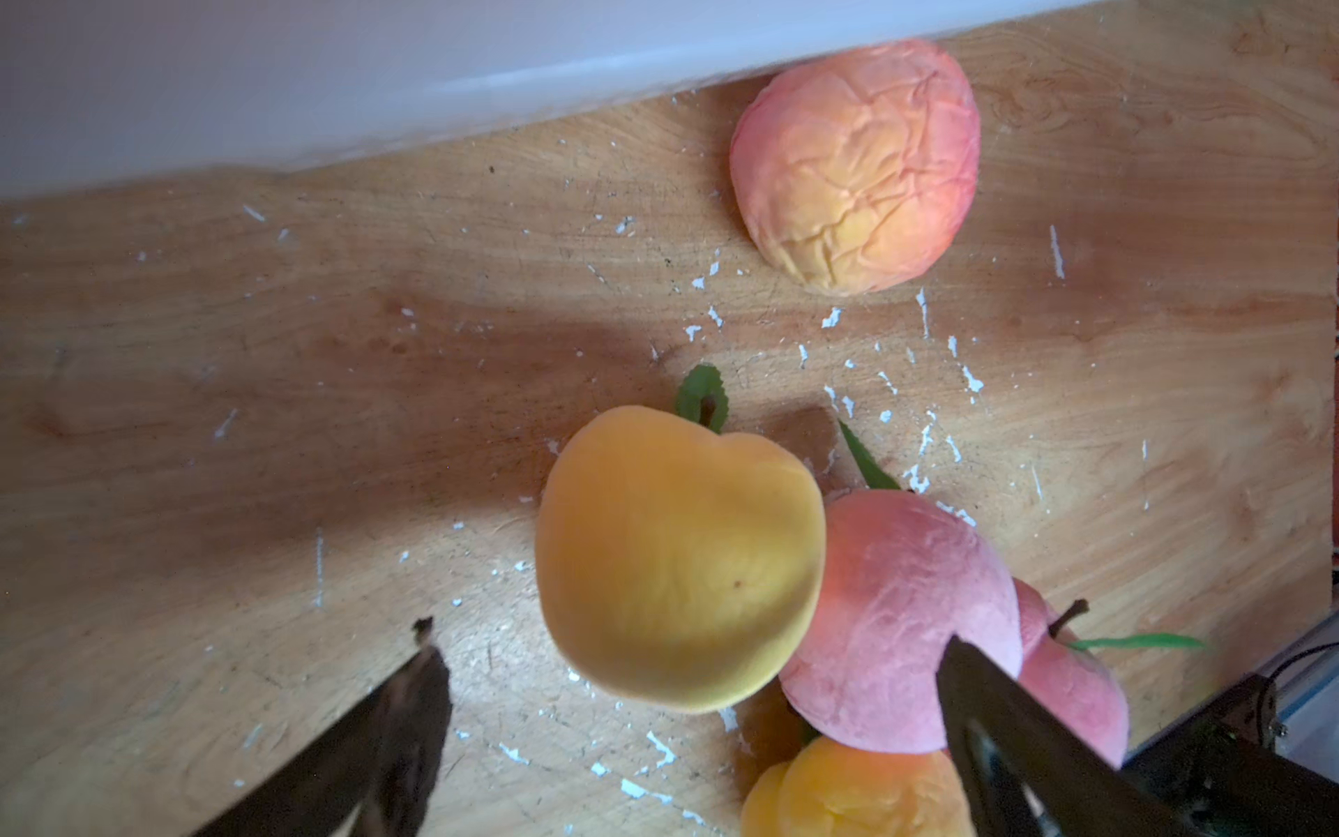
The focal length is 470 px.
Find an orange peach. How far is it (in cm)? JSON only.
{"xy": [858, 137], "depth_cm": 12.4}
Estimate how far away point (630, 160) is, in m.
0.16
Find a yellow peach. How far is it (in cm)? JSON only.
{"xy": [681, 515], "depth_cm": 10.0}
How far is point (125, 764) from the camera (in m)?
0.12
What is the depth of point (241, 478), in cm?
12.5
